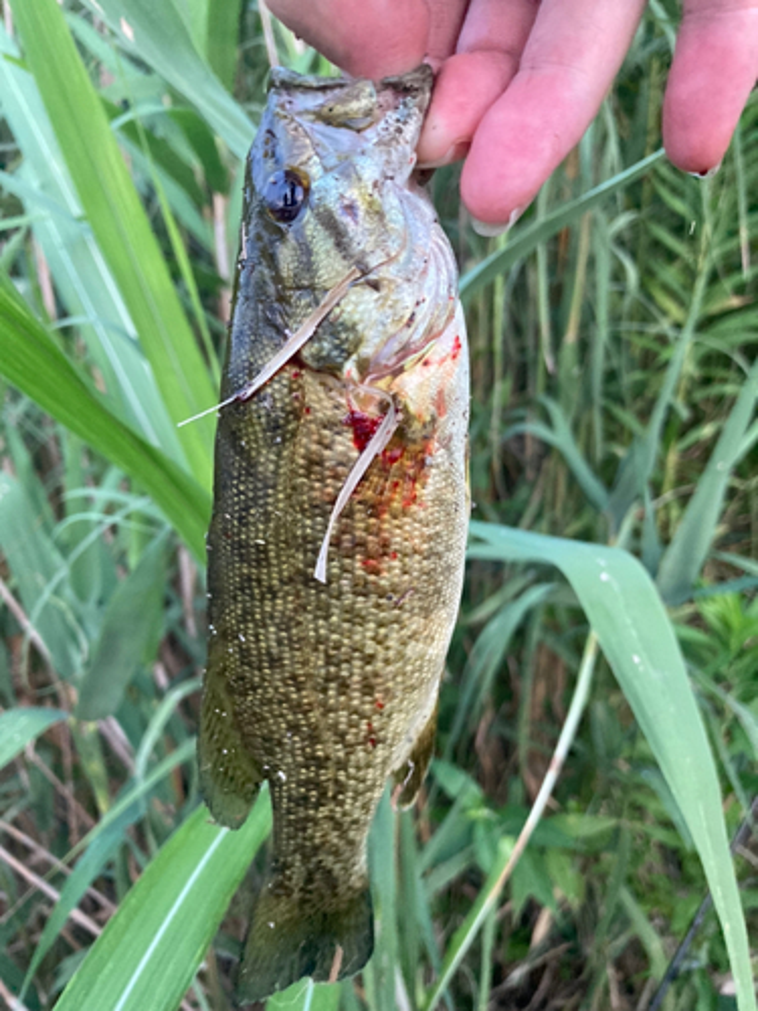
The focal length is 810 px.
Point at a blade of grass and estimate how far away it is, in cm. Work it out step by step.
Pixel: (550, 227)
Edges: (461, 288), (661, 150)
Size in the image = √((661 - 461)² + (288 - 150)²) = 243 px
Actual size ≈ 7.5 cm
Distance = focal length · actual size / size in the image = 810 · 7.5 / 243 = 25.0 cm
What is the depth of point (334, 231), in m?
0.245
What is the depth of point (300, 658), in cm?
25.1
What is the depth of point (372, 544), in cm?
24.6
